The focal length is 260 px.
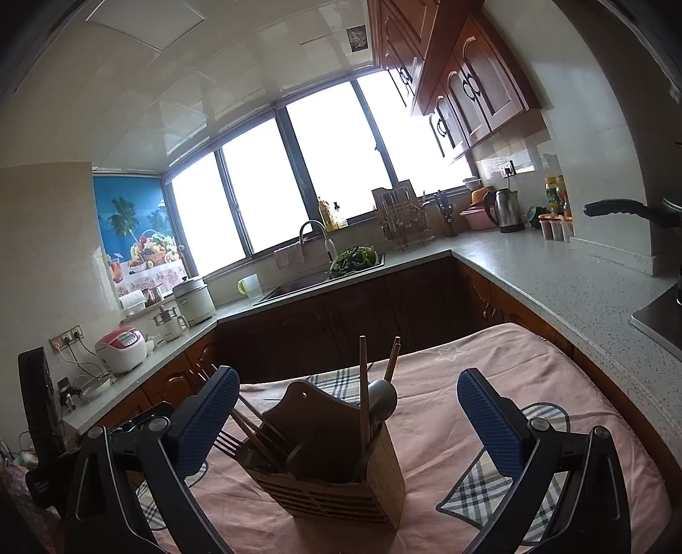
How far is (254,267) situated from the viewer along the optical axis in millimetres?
1994

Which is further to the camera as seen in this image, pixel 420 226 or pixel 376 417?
pixel 420 226

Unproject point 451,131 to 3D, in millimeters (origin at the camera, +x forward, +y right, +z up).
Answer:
(1221, 602, 932)

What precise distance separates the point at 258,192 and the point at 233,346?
1.287 metres

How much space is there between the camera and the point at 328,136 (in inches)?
72.09

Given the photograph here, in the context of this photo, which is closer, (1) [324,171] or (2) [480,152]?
(2) [480,152]

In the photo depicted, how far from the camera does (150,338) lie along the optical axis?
4.215ft

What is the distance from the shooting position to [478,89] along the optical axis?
70.1 centimetres

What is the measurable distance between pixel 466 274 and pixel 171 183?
106.51 inches

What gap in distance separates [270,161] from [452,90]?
155.0cm

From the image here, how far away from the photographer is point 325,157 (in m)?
1.883

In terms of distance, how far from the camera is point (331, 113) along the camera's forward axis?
176.7 centimetres

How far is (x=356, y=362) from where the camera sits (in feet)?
4.766

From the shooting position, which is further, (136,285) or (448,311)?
(136,285)

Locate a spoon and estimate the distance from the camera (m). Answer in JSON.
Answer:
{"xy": [381, 401], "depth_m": 0.190}

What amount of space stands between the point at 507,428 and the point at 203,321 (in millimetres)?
1878

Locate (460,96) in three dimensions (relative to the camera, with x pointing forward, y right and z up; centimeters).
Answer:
(89.4, 53.6, 92.0)

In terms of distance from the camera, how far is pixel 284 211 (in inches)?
80.50
